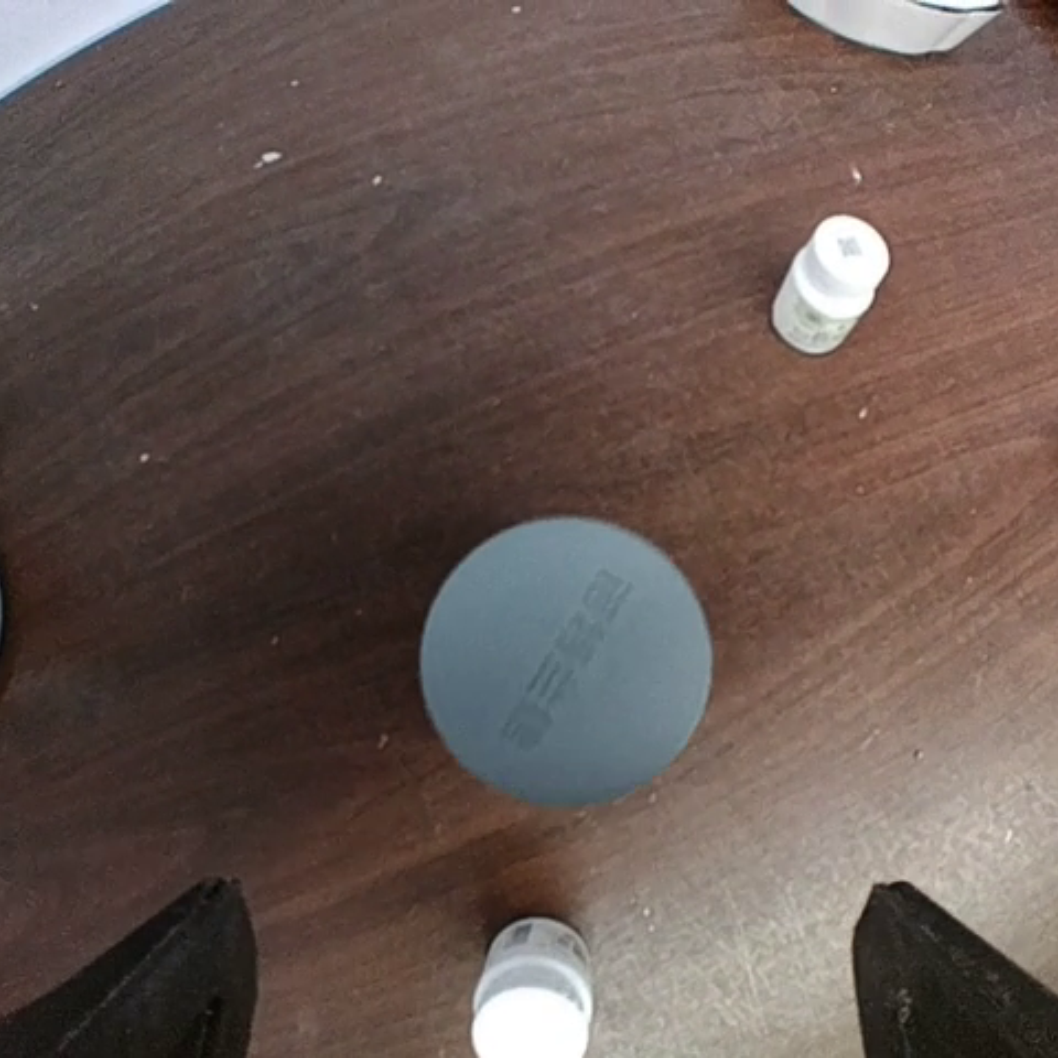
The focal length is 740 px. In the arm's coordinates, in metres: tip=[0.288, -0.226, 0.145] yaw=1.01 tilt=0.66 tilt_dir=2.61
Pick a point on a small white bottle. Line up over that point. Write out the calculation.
Small white bottle: at (834, 276)
Going straight down, the gripper lands at: (568, 820)
Offset right in the image ≈ 0.084 m
Offset up in the image ≈ 0.160 m
Image right, in the arm's axes = (cos(yaw), sin(yaw)) = (cos(1.01), sin(1.01)) = (0.532, 0.847)
Image up, in the arm's axes = (-sin(yaw), cos(yaw)) = (-0.847, 0.532)
Move = offset right · image right + offset up · image up = 0.084 · (0.532, 0.847) + 0.160 · (-0.847, 0.532) = (-0.091, 0.156) m
New position = tip + move = (0.288, -0.226) + (-0.091, 0.156) = (0.197, -0.070) m
Distance to move = √((-0.091)² + 0.156²) = 0.181 m
Already lined up (within 0.02 m)? 0.181 ≥ 0.02, so no
